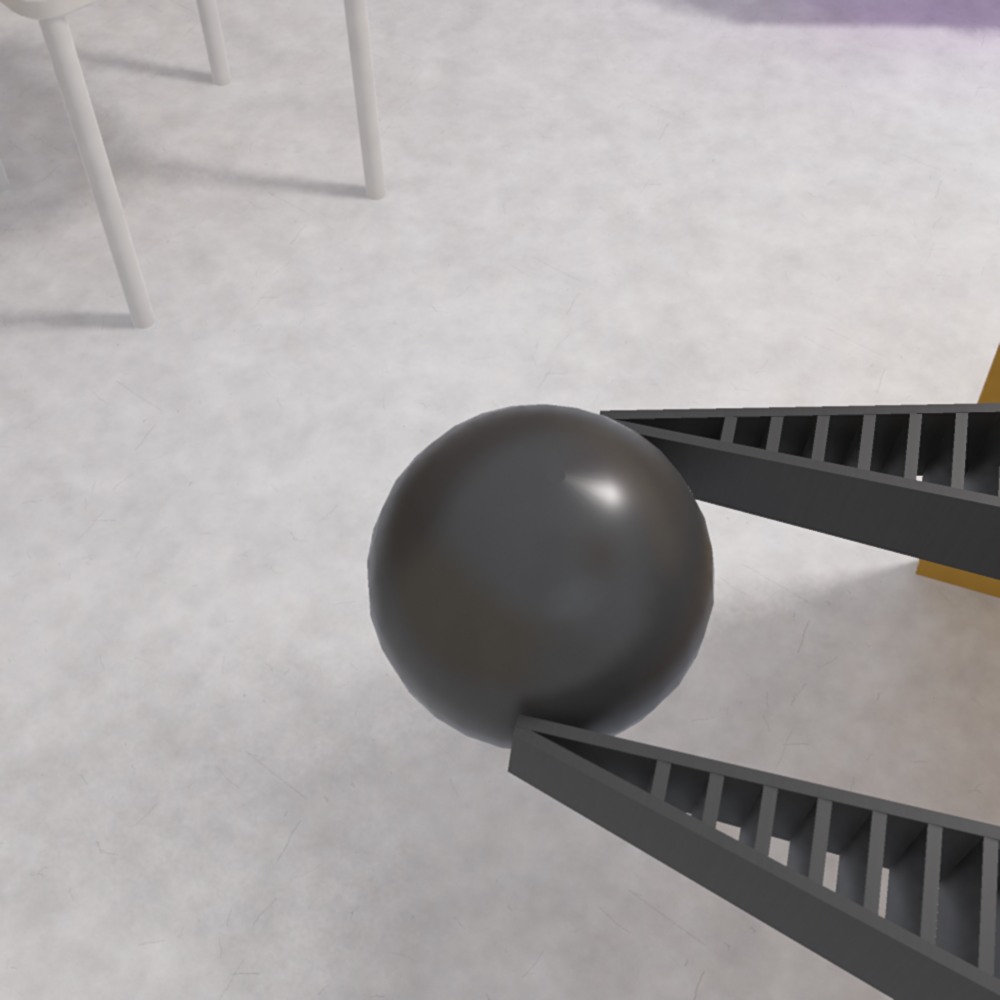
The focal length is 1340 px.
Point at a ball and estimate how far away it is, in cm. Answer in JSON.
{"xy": [540, 574], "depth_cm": 22.6}
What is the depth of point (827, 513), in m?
0.28
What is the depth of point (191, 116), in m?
2.00
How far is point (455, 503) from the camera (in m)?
0.23
